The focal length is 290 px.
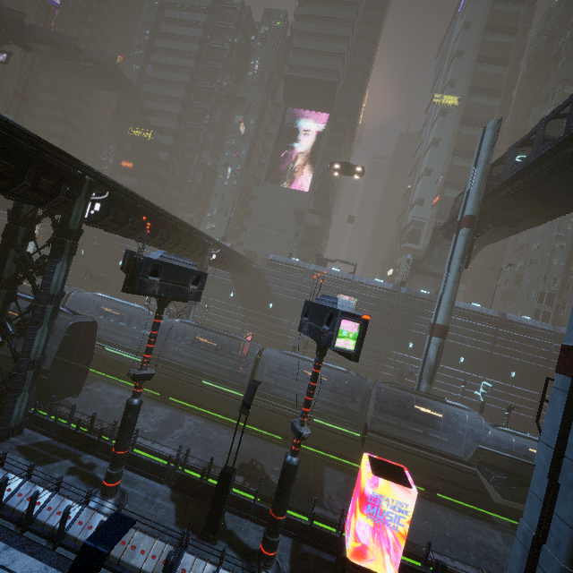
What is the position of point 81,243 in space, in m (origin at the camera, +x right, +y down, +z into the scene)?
(-30.79, -6.40, 43.12)

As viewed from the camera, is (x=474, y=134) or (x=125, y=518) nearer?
(x=125, y=518)

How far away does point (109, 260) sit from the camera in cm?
4250

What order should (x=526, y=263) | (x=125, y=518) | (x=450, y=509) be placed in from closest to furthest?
(x=125, y=518)
(x=450, y=509)
(x=526, y=263)

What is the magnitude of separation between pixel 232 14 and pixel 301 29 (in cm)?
1769

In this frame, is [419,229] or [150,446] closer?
[150,446]

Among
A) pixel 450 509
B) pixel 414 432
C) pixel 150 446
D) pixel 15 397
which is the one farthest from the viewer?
pixel 414 432

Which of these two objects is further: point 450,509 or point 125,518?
point 450,509

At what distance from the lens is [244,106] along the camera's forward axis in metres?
53.8

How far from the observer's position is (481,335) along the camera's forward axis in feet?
112

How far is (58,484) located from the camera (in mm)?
9703

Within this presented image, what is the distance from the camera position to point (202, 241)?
23.4m

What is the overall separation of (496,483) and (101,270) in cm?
4940

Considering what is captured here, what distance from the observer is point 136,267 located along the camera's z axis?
32.8 ft

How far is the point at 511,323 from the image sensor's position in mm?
34188

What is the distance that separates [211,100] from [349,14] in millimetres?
28418

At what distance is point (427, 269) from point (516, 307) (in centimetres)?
2508

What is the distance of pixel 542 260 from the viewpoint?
47188 mm

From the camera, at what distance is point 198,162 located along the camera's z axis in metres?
53.0

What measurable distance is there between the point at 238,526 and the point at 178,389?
11837mm

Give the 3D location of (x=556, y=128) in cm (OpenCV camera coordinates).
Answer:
(4593, -2689, 4875)

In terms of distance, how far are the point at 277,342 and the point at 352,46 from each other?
55478 mm

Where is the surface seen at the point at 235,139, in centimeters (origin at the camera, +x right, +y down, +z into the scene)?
(-974, -2786, 5419)
